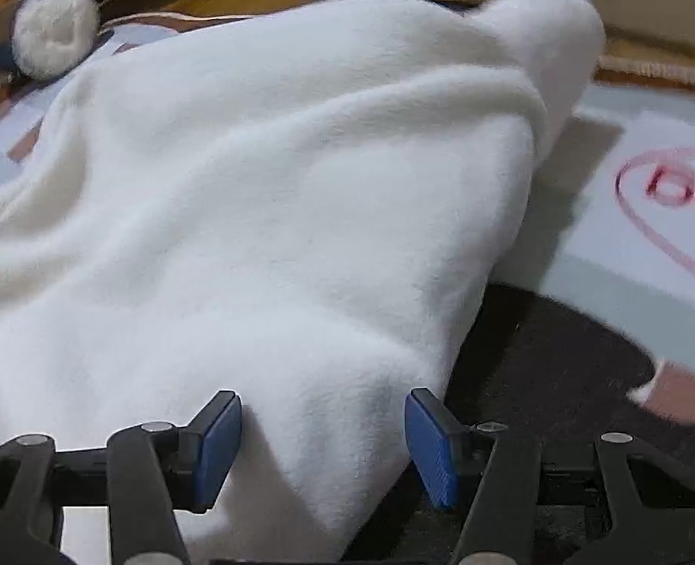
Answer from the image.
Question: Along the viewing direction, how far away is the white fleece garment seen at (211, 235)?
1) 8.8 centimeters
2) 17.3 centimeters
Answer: 2

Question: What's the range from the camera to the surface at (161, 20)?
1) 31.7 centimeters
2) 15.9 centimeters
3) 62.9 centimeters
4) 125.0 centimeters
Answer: 3

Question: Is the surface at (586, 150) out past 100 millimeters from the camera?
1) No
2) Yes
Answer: 2

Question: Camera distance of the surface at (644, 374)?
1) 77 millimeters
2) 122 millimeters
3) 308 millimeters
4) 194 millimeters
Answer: 4

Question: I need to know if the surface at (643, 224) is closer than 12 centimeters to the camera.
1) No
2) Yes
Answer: 1

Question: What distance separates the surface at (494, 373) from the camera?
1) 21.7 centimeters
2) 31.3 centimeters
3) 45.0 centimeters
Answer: 1

